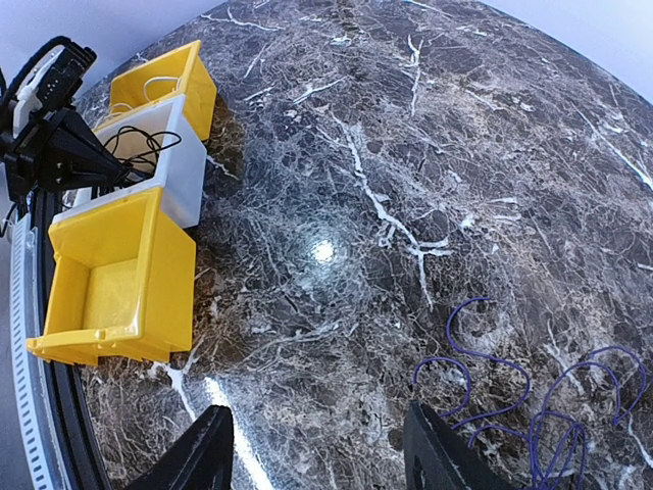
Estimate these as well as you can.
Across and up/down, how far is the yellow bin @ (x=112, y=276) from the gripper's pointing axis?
211 mm left, 77 mm down
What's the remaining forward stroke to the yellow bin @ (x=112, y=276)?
209 mm
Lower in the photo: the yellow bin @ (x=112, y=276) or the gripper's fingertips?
the gripper's fingertips
